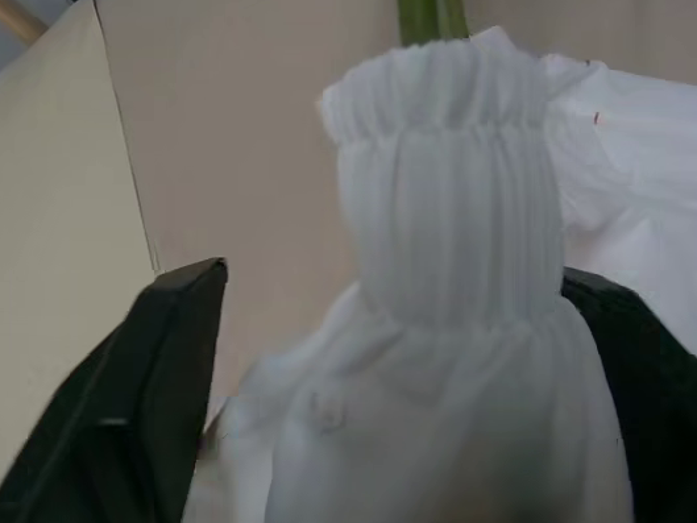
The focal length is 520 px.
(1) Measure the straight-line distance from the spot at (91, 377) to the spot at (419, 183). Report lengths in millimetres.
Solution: 49
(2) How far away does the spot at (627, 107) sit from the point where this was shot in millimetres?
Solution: 233
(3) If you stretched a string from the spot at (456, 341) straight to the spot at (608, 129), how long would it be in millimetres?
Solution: 203
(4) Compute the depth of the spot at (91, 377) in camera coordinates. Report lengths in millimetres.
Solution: 63
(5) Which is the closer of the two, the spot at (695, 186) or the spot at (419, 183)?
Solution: spot at (419, 183)
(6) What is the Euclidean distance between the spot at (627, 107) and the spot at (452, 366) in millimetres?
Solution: 212
